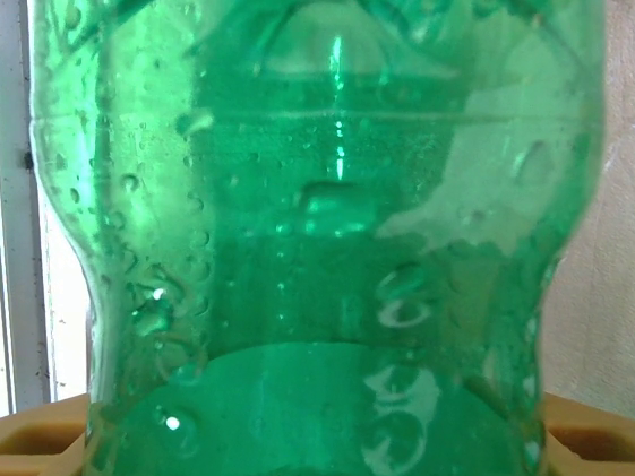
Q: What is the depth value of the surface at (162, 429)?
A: 5.5 cm.
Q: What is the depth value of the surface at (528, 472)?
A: 6.3 cm.
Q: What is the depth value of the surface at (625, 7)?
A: 8.8 cm.
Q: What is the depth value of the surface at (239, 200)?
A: 6.0 cm.
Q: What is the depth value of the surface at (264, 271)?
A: 5.9 cm.
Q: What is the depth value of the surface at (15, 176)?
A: 8.5 cm.
